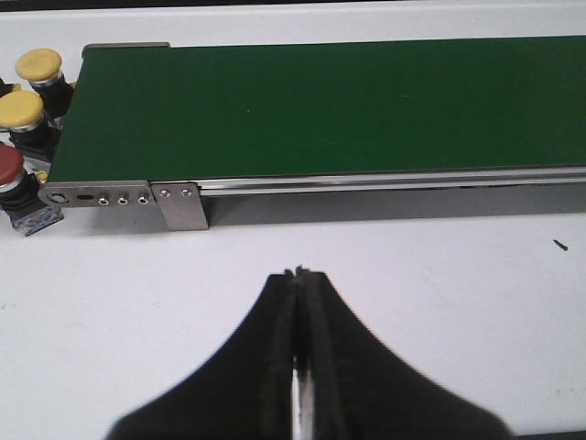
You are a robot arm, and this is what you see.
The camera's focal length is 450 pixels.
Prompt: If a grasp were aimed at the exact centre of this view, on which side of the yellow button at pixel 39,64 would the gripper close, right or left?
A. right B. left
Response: A

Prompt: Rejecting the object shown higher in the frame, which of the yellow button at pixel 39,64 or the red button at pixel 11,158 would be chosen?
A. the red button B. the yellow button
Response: A

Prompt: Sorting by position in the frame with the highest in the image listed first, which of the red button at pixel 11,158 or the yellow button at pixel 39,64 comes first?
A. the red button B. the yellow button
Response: B

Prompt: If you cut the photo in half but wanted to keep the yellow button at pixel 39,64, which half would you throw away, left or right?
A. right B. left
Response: A

